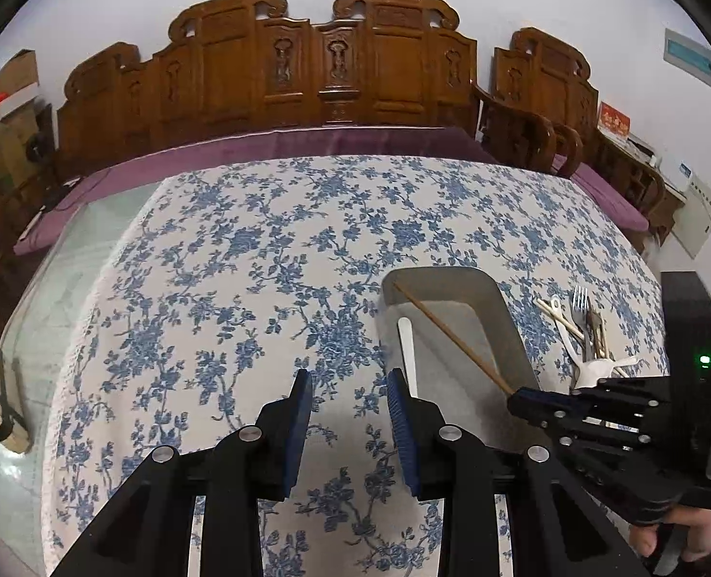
Could you estimate how far the purple cushion near (x=351, y=140) is from the camera, in m? Tell me briefly.
=> The purple cushion near (x=351, y=140) sits about 0.939 metres away.
Could you estimate how far the carved wooden bench near (x=303, y=73) is from the camera, in m? Tell me briefly.
=> The carved wooden bench near (x=303, y=73) sits about 0.950 metres away.
Could you estimate how far the spot at pixel (x=587, y=283) is from the camera, in m? Tell me briefly.
=> The spot at pixel (x=587, y=283) sits about 0.369 metres away.
Could you estimate how far the spot at pixel (x=565, y=259) is from the camera, in m? Tell me briefly.
=> The spot at pixel (x=565, y=259) sits about 0.402 metres away.
Could you estimate how far the spot at pixel (x=299, y=179) is from the camera, in m? Tell me briefly.
=> The spot at pixel (x=299, y=179) sits about 0.515 metres away.
Could you estimate how far the spot at pixel (x=385, y=408) is from the camera, in m? Tell me briefly.
=> The spot at pixel (x=385, y=408) sits about 0.247 metres away.
Nearer to camera: the spot at pixel (x=398, y=481), or the spot at pixel (x=288, y=443)? Tell me briefly.
=> I'd say the spot at pixel (x=288, y=443).
In this photo, does the spot at pixel (x=488, y=88) lie less than 0.5 metres from the point the shot was taken from? Answer yes or no.
=> No
